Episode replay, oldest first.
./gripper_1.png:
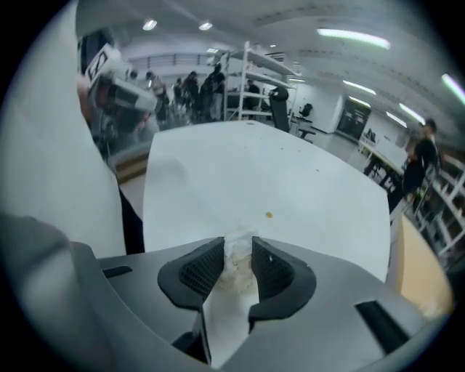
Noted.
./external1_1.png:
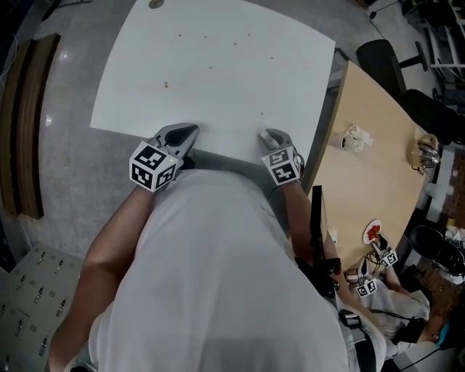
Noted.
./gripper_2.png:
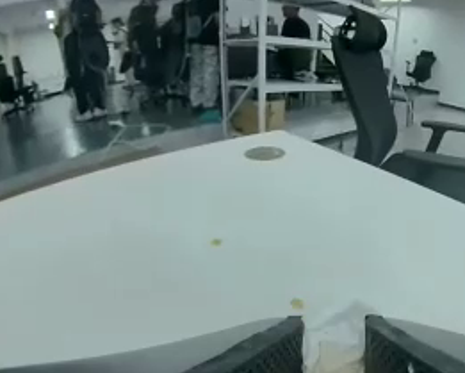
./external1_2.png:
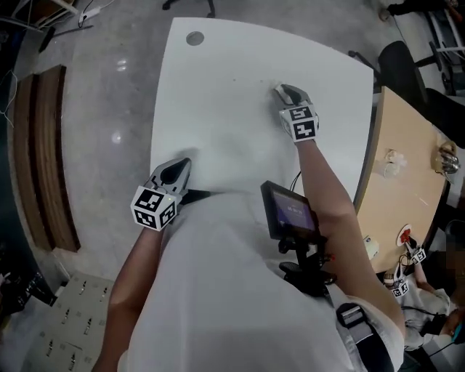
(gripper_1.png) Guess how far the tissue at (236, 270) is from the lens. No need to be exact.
94 millimetres.
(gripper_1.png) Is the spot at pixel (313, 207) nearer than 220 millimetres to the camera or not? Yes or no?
Yes.
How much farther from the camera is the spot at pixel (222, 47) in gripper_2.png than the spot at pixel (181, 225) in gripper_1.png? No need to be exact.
2166 millimetres.
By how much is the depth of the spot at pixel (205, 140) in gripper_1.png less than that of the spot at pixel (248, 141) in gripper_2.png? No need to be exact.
84 millimetres.
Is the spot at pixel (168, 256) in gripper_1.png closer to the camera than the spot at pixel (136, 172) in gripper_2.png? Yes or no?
Yes.
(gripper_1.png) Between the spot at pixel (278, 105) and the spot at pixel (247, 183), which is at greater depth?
The spot at pixel (278, 105).
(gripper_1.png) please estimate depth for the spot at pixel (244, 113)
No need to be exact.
2012 millimetres.
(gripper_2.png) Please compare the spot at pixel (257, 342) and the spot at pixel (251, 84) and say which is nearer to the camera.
The spot at pixel (257, 342).
